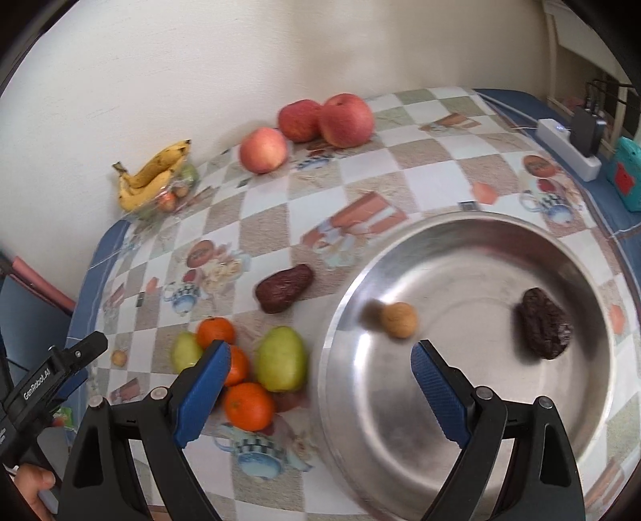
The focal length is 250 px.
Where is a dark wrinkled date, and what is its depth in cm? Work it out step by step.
Pixel: (281, 288)
Opposite edges: (258, 302), (313, 275)
Size in pixels = √((313 − 258)² + (302 − 275)²) = 61 px
Actual size ≈ 5.2 cm
Distance from the camera = focal length × actual size / size in pixels = 250 × 5.2 / 61 = 21.3 cm
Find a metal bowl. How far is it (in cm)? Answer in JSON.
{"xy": [464, 268], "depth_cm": 17.7}
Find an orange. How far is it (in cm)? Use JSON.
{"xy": [250, 407], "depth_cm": 15.2}
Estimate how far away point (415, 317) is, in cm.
15.9
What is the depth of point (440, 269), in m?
0.18
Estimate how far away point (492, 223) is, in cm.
15.8
